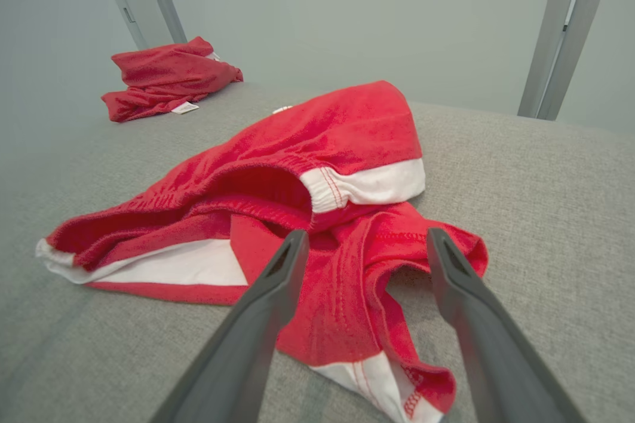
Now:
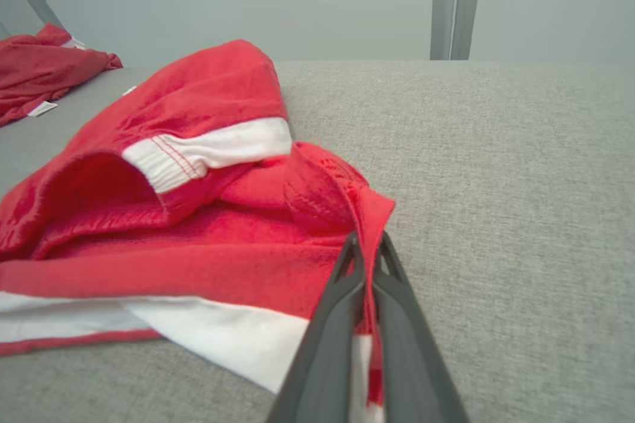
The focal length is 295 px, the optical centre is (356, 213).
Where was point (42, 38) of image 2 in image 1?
[193, 48]
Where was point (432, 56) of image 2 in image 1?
[519, 110]
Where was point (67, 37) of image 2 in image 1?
[211, 50]
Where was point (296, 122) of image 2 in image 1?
[430, 162]
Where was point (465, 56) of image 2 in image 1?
[554, 115]
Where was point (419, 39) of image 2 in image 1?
[510, 93]
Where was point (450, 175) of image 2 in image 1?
[590, 236]
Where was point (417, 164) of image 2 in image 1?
[556, 220]
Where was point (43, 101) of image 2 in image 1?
[186, 102]
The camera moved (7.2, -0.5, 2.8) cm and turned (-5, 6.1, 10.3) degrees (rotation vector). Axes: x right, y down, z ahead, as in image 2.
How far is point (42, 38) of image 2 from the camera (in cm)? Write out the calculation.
Match in image 1: (193, 48)
Lens distortion: too large to triangulate
Depth by eye ~ 34.6 cm
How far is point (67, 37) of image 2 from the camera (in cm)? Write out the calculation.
Match in image 1: (211, 50)
Lens distortion: too large to triangulate
Depth by eye ~ 37.9 cm
